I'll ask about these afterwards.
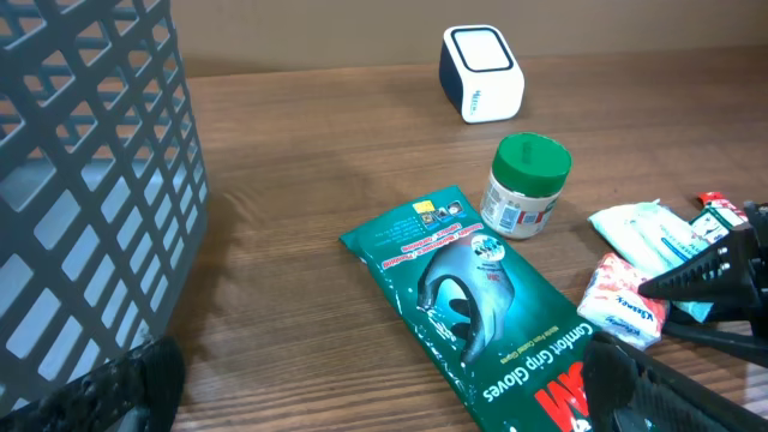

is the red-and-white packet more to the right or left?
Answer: right
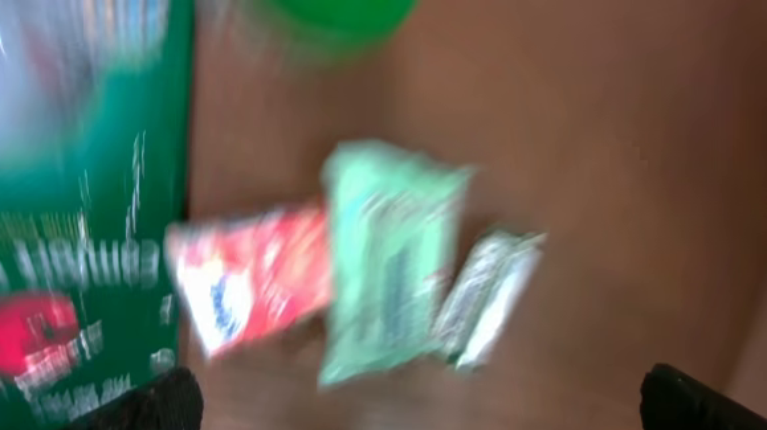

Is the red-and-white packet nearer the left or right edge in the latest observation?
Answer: left
